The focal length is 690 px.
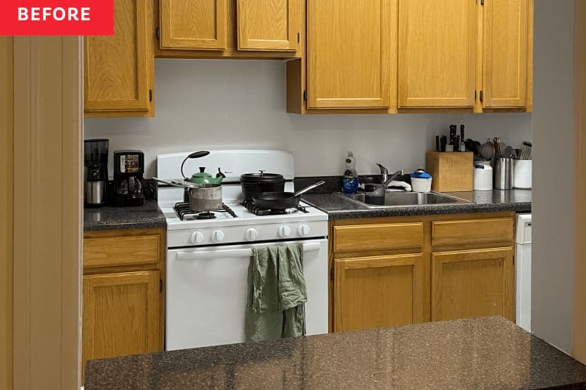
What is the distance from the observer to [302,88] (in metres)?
3.51

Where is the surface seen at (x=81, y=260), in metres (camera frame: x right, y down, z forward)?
(-0.31, 0.10, 1.01)

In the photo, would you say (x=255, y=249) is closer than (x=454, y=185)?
Yes

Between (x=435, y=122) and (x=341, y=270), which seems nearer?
(x=341, y=270)

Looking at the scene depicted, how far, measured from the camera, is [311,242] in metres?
3.23

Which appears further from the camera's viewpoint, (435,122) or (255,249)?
(435,122)

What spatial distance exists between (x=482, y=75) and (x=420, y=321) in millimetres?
1396

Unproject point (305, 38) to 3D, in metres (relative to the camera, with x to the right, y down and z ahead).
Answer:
(0.07, -0.79, 3.48)

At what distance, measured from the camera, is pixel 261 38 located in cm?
338

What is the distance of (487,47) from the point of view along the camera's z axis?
3771 mm

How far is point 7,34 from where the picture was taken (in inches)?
36.9

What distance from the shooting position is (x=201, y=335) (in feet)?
10.3

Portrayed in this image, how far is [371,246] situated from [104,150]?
4.57ft

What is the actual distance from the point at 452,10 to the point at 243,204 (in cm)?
153

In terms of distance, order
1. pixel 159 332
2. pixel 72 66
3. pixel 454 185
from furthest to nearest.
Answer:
pixel 454 185 → pixel 159 332 → pixel 72 66

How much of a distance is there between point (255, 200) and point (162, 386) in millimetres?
2198

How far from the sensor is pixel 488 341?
1313 millimetres

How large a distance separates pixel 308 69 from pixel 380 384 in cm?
255

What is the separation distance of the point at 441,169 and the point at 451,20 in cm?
83

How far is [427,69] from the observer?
145 inches

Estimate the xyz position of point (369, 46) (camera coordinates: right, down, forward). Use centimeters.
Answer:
(40, -77, 358)

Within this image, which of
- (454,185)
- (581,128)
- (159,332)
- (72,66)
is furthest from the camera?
(454,185)

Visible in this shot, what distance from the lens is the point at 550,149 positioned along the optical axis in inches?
52.5
